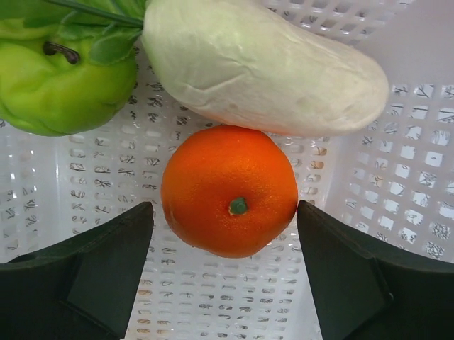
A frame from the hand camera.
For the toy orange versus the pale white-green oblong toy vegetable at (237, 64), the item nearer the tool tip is the toy orange.
